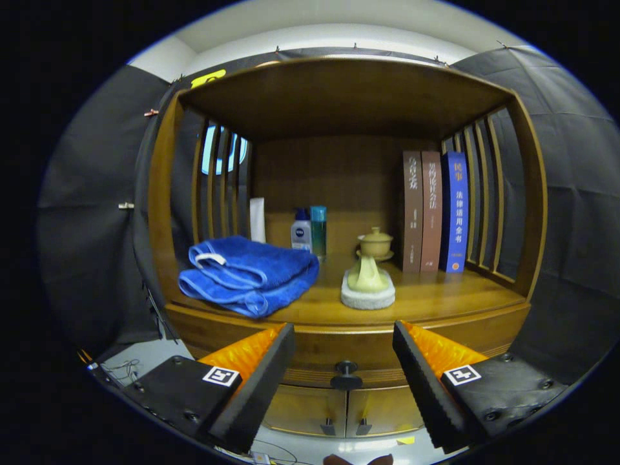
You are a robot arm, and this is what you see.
**Tell me the distance between the camera and the white tube near (257,219). (in inches) Roughly is fine.**
20

**Estimate how far from the lens the countertop near (431,300) is. (in inches) Roughly is fine.**
9

**Which object has the greater depth, the folded blue towel near (247,274) or the lidded green cup near (375,244)?**
lidded green cup

**Estimate the distance from the camera to the spot at pixel (196,320). (in inches) Roughly is fine.**
9

**Please give distance of the scrub brush near (368,284) from the countertop near (431,300). (in inches) Roughly is fine.**
4

**From where the camera is, is the scrub brush near (368,284) the more distant one compared to the spot at pixel (278,227)? Answer yes or no.**
No.

